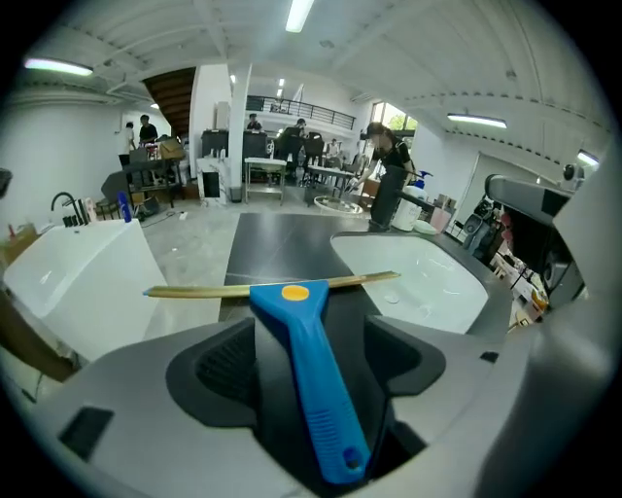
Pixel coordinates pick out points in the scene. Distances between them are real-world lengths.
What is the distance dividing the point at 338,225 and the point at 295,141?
3.119 m

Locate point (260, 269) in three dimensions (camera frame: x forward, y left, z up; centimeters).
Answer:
(22.0, 7.7, -3.7)

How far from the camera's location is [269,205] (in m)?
2.814

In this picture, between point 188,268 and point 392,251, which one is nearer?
point 392,251

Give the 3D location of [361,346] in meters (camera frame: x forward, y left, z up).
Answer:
(0.144, -0.057, -0.114)

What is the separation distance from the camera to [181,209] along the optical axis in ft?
6.961

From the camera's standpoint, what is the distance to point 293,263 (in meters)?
0.246

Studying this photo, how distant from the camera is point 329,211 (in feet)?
5.704

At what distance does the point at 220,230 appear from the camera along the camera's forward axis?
182.5cm

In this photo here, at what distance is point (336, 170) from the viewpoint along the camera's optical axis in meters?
3.009

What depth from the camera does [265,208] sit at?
8.717 feet

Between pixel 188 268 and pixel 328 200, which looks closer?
pixel 188 268

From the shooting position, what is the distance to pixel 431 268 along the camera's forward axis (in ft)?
1.063

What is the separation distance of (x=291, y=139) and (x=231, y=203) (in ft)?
5.790

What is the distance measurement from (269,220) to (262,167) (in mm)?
2777

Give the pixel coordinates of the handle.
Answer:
(314, 380)

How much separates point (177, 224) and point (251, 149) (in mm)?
2061

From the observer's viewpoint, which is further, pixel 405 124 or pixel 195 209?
pixel 405 124
